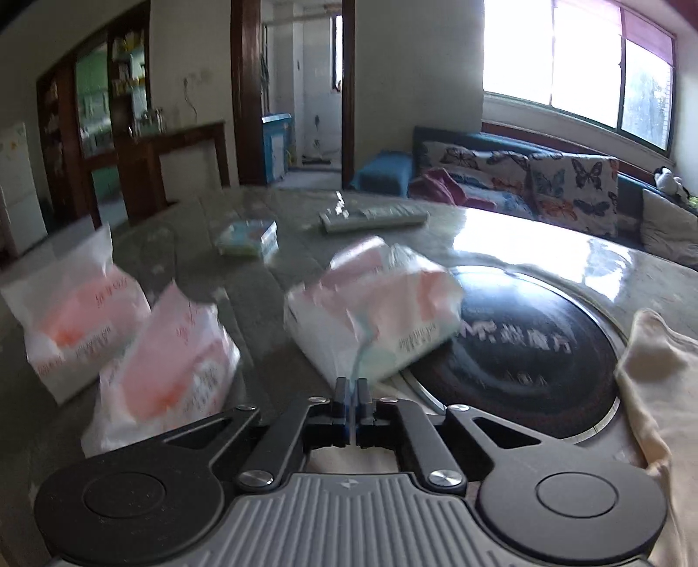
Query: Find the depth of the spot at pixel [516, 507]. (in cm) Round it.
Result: 5 cm.
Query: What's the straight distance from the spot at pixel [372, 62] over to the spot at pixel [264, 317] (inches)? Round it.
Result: 76 in.
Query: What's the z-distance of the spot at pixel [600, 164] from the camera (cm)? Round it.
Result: 131 cm.
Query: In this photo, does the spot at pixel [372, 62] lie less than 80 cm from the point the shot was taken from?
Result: No.
